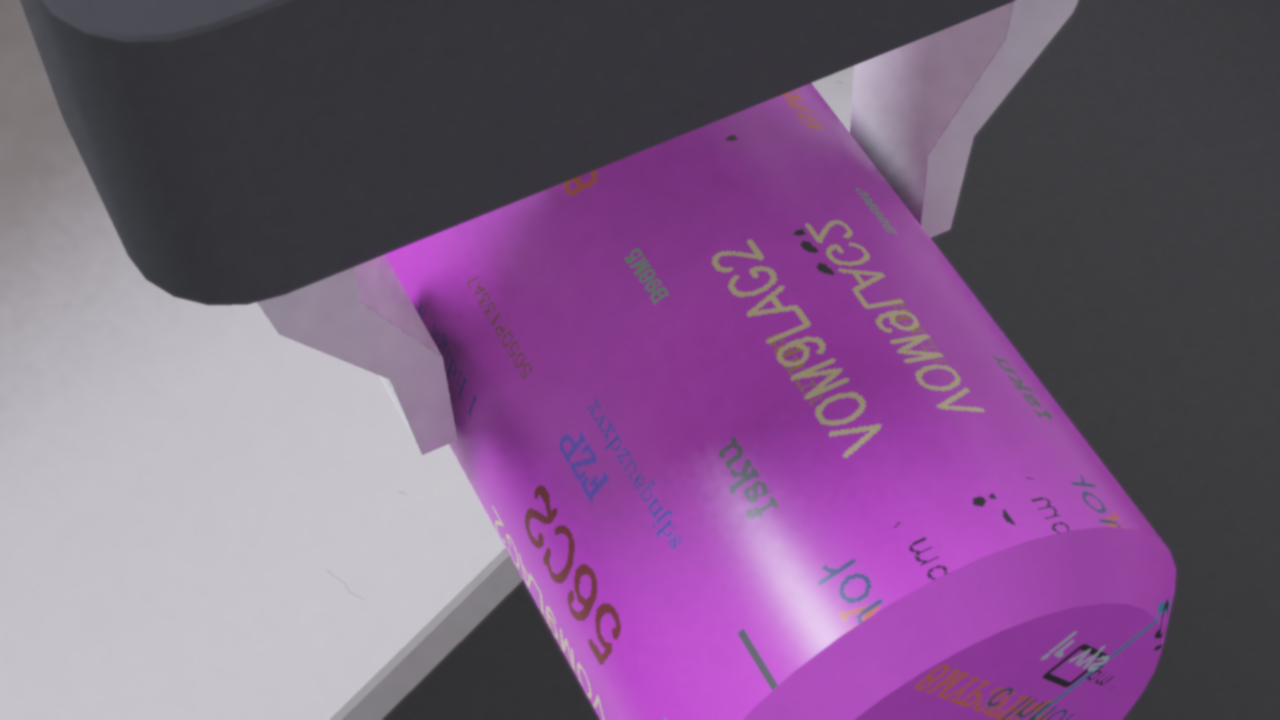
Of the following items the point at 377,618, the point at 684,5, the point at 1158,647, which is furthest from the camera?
the point at 377,618

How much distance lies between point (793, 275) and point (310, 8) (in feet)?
0.27

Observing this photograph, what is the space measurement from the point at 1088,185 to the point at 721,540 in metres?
1.62

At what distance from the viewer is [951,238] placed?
178.7 centimetres

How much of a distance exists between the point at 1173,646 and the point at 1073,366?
242 mm

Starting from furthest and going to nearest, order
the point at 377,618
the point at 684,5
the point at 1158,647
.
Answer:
the point at 377,618, the point at 1158,647, the point at 684,5

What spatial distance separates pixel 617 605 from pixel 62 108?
0.08 meters

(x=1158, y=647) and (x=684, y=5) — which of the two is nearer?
(x=684, y=5)

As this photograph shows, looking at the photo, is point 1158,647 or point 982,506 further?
point 1158,647

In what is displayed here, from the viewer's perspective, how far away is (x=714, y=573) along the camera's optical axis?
0.24m

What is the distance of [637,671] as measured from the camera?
25.1 centimetres

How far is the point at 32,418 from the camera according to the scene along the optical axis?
2.247 feet

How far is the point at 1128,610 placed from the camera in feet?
0.82

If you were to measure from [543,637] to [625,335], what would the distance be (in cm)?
136.4

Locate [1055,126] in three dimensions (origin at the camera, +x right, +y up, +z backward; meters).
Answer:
(0.349, 0.196, -1.845)

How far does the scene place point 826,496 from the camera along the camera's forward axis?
241 millimetres

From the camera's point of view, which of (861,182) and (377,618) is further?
(377,618)

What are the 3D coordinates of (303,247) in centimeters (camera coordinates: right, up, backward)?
(-3.4, 1.1, -22.0)

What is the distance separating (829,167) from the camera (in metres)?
0.28

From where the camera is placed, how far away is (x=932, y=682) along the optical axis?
0.24 m

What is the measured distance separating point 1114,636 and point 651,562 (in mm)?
54

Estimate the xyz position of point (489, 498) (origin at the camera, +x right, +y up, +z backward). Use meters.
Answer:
(-0.019, -0.018, -0.279)

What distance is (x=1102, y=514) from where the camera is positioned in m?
0.25
